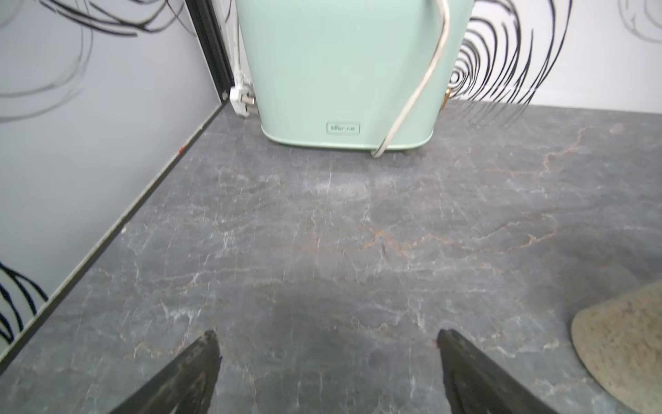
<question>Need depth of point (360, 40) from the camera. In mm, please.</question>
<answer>203 mm</answer>
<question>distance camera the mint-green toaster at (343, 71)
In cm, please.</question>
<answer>22.2 cm</answer>
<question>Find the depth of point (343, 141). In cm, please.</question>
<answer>28.1 cm</answer>
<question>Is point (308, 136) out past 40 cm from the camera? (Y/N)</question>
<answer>N</answer>
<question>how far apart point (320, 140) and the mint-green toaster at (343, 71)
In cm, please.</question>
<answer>8.2 cm</answer>
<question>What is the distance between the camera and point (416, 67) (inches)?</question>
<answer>8.4 in</answer>
